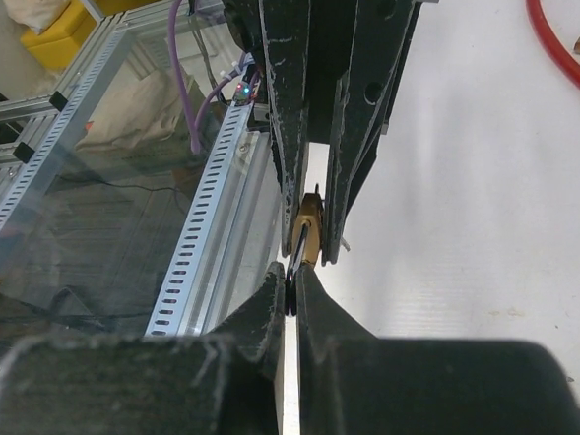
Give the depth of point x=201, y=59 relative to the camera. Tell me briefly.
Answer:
Around 75 cm.
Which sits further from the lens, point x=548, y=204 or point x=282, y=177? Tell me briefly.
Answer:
Point x=548, y=204, I'd say.
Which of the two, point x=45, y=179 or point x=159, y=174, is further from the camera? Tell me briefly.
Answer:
Point x=45, y=179 is deeper.
